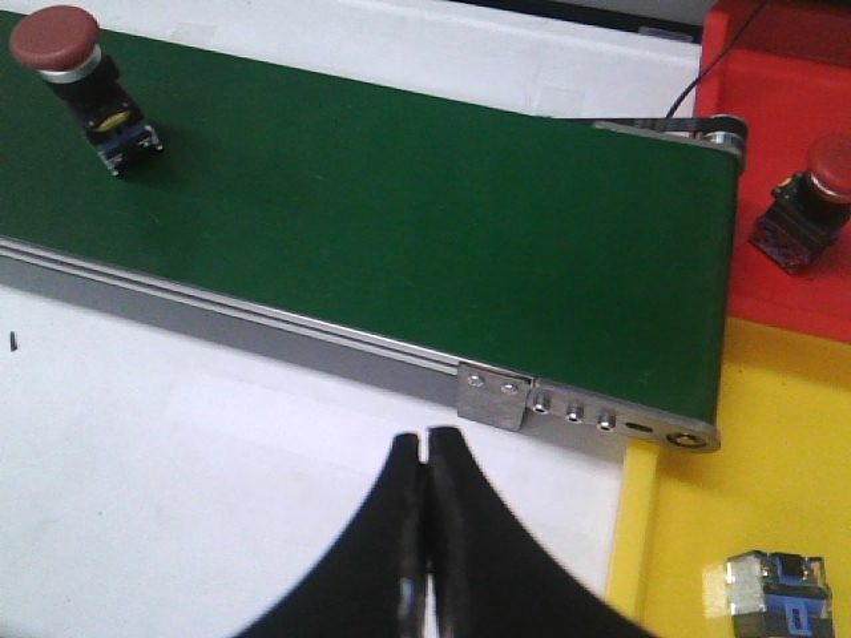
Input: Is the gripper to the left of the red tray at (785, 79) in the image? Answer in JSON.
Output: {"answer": true}
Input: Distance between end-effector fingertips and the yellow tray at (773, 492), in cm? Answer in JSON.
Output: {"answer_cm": 27.0}
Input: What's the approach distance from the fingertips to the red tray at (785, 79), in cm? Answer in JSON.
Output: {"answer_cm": 36.7}
